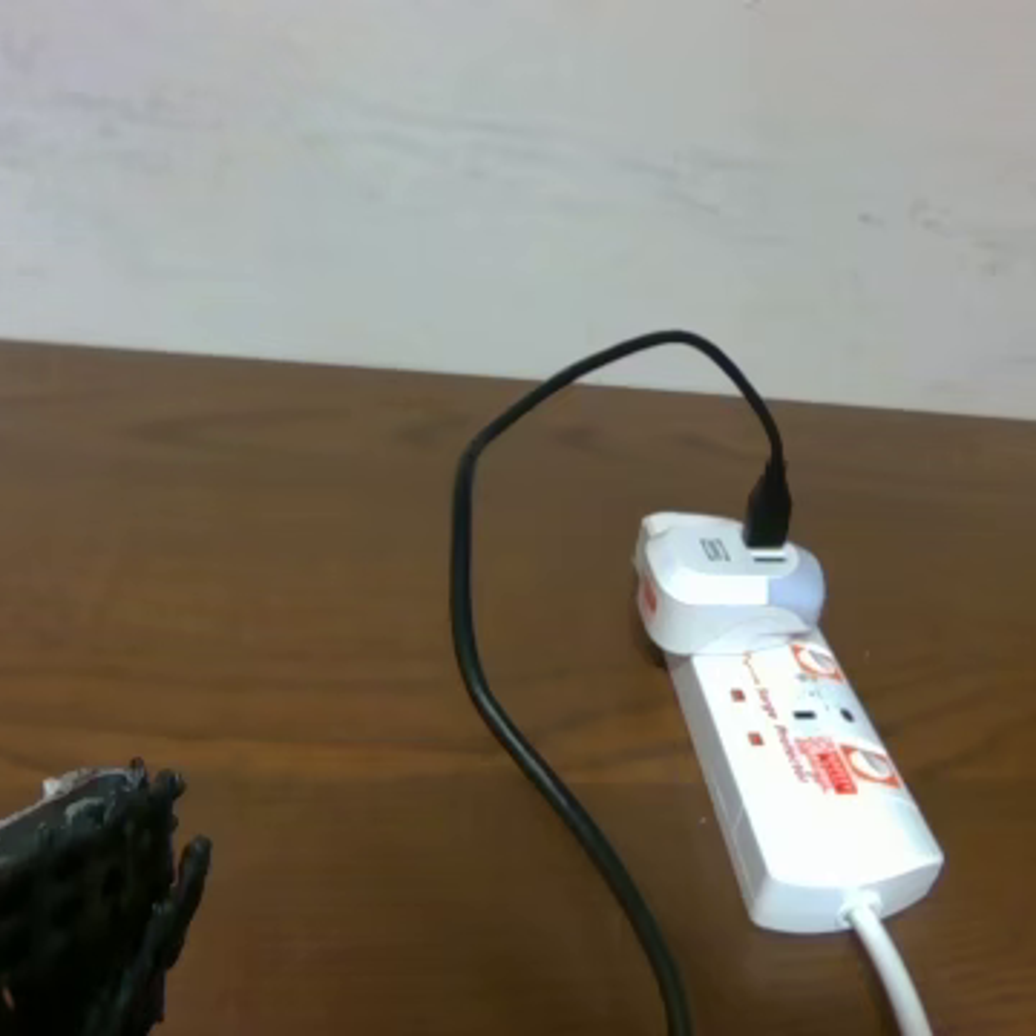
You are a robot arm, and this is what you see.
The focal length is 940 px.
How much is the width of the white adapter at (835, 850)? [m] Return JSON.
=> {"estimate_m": 0.064}
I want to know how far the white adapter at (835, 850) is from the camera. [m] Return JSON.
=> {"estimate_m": 0.284}
